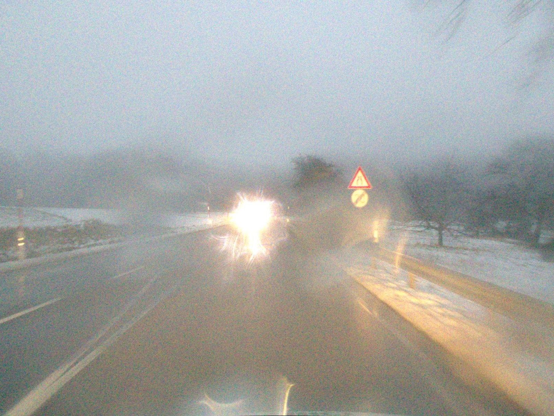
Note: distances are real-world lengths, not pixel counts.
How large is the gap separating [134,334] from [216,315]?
1479 mm

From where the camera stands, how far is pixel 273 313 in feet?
26.5

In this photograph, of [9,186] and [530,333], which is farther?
[9,186]

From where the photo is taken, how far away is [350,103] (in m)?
18.6

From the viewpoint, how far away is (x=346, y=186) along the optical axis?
62.0 feet

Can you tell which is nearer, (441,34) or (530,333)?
(441,34)

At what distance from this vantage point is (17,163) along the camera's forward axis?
17.9 meters

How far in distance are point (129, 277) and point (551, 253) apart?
26271mm

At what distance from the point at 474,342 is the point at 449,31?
125 inches

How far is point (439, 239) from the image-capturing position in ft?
148

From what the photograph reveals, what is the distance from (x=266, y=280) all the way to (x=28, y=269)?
10.1 meters

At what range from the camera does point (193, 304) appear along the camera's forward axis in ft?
29.2

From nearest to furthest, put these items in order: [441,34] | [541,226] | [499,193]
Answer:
[441,34]
[499,193]
[541,226]

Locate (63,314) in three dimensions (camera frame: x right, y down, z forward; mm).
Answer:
(-3155, 1493, 8276)

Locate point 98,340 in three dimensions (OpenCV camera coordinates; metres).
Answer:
(-2.12, 1.49, 6.66)

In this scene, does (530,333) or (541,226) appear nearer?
(530,333)

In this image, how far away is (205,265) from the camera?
49.2ft

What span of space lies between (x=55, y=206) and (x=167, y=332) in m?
13.1

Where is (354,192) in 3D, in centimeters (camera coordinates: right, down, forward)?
(262, -50, 1883)

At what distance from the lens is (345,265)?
49.0 feet

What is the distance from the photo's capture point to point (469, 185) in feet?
144

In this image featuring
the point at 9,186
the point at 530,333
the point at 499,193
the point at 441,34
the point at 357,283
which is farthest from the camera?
the point at 499,193

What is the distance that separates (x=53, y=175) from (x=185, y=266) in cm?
643
